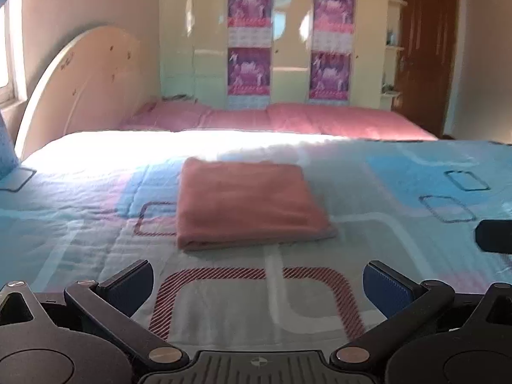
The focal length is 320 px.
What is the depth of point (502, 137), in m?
2.697
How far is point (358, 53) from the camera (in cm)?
278.4
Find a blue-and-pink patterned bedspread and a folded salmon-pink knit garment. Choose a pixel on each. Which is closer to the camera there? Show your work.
Blue-and-pink patterned bedspread: at (409, 190), depth ≈ 67.4 cm
Folded salmon-pink knit garment: at (251, 209), depth ≈ 58.3 cm
Depths: 58.3 < 67.4
Answer: folded salmon-pink knit garment
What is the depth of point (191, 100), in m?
2.694
